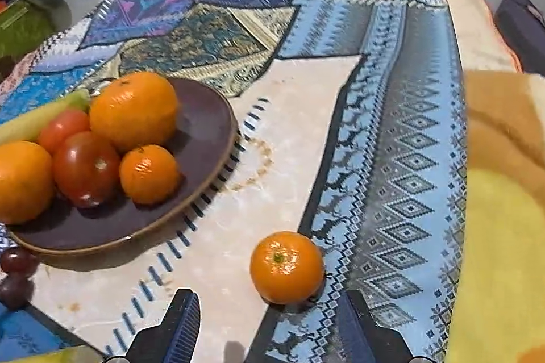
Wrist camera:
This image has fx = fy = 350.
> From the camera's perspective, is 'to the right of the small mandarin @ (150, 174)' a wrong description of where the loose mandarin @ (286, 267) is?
No.
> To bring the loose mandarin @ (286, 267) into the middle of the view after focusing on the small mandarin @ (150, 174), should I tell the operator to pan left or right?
Right.
